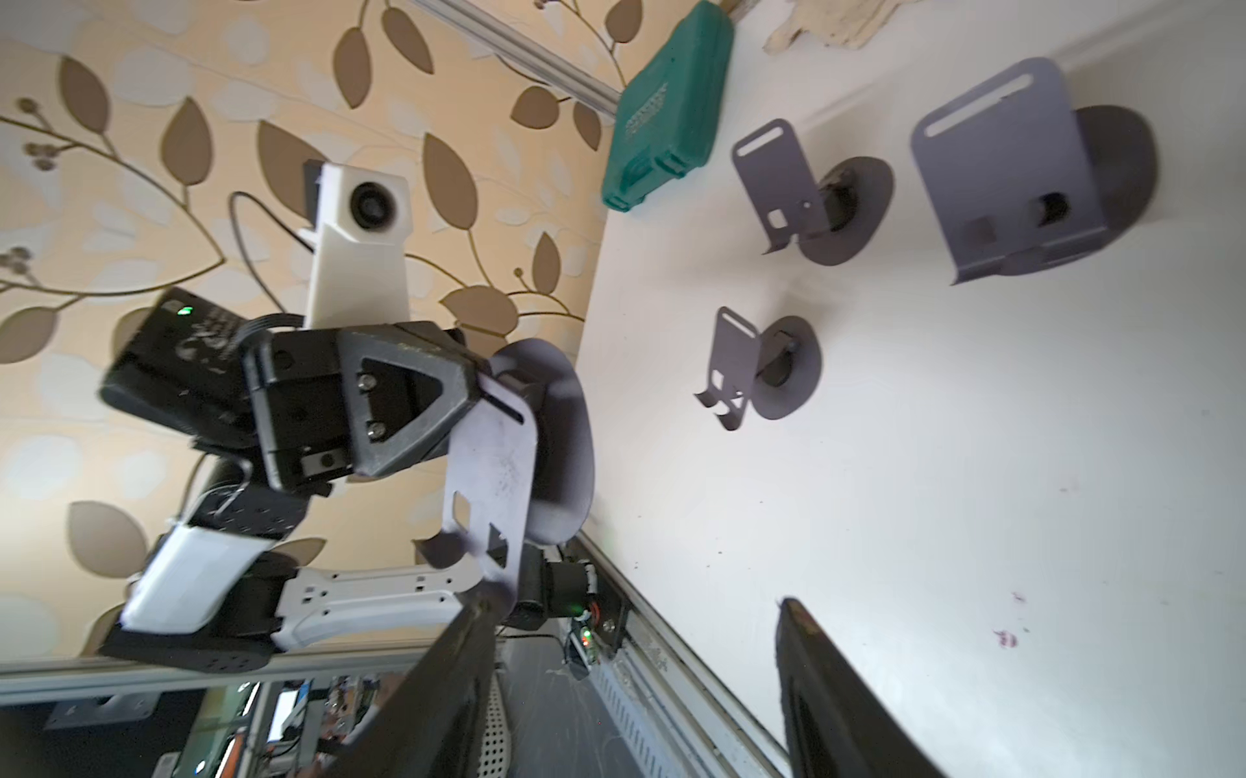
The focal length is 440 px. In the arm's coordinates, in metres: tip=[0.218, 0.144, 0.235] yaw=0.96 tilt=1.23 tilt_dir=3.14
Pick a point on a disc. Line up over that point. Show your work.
Disc: pixel (564, 476)
Where the gripper would land: (1055, 612)
Offset right in the picture: about -0.073 m
Offset up in the picture: about 0.047 m
Picture right, in the arm's axes = (cos(yaw), sin(yaw)) = (cos(0.96), sin(0.96)) = (0.574, 0.819)
Picture up, in the arm's axes = (-sin(yaw), cos(yaw)) = (-0.819, 0.574)
Move = offset right * picture right + offset up * picture up = -0.073 * (0.574, 0.819) + 0.047 * (-0.819, 0.574) = (-0.080, -0.033) m
Goal = tip + move = (0.218, 0.144) + (-0.080, -0.033) = (0.138, 0.111) m
Length of the move = sqrt((-0.080)^2 + (-0.033)^2) = 0.087 m
Lined up before moving (within 0.02 m)? 0.087 >= 0.02, so no
